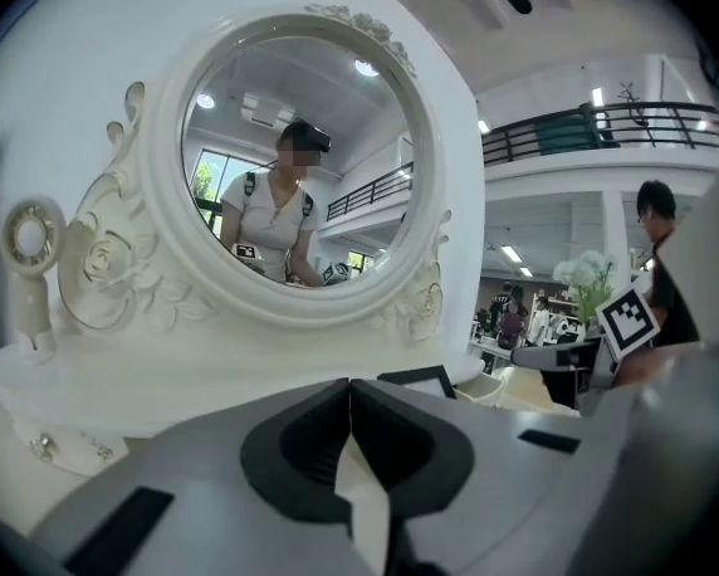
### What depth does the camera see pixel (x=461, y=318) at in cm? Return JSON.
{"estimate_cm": 57.1}

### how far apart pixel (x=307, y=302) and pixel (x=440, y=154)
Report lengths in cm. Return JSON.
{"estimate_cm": 43.9}

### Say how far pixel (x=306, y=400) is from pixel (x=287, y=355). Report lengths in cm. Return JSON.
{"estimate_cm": 17.7}

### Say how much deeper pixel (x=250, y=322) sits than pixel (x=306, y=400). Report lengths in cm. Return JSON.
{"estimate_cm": 12.6}

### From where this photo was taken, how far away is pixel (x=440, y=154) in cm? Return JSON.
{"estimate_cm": 37.0}

